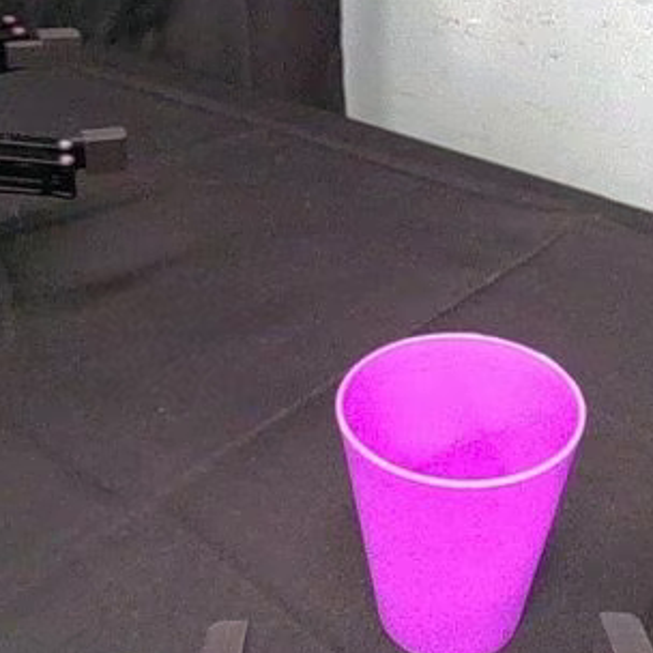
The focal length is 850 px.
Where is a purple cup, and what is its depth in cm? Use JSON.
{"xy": [462, 424], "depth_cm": 25.7}
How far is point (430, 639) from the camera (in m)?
0.241
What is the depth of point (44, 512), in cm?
30.4
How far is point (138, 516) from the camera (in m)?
0.301
